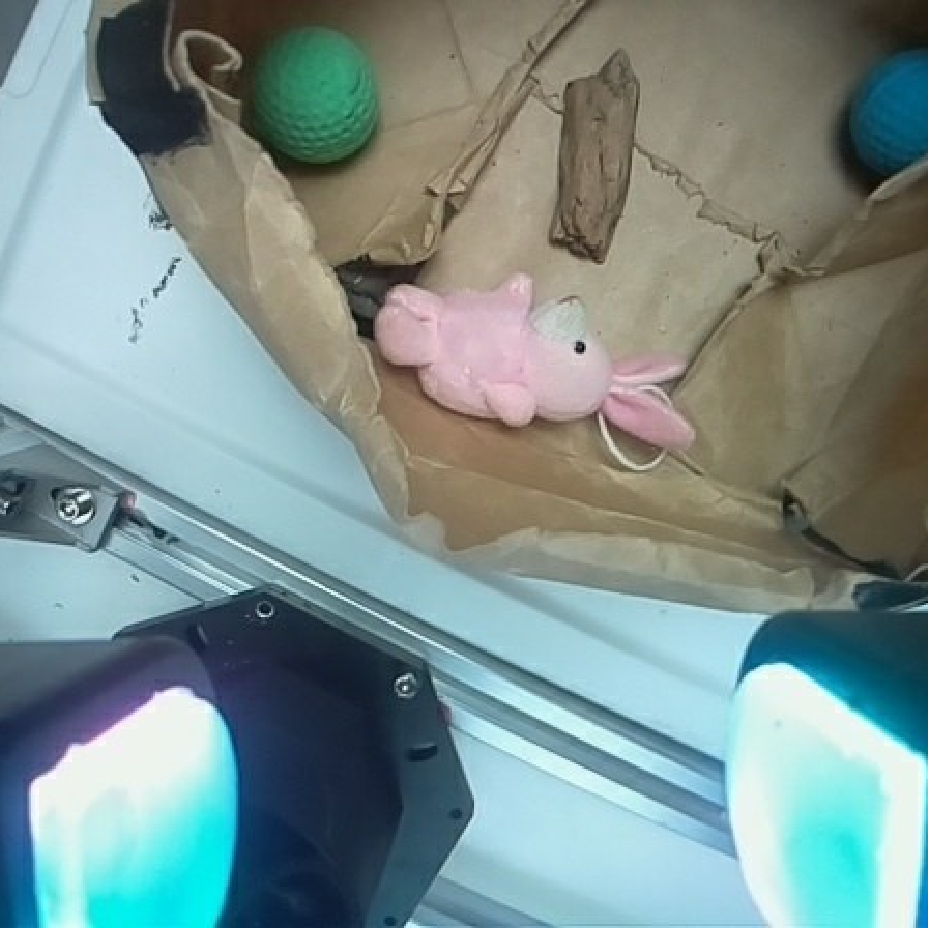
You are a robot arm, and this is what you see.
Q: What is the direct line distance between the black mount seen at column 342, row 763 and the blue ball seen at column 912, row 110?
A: Estimated: 27.5 centimetres.
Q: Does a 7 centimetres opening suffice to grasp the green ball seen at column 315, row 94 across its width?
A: yes
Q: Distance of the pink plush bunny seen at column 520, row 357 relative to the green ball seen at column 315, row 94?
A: About 9.9 centimetres.
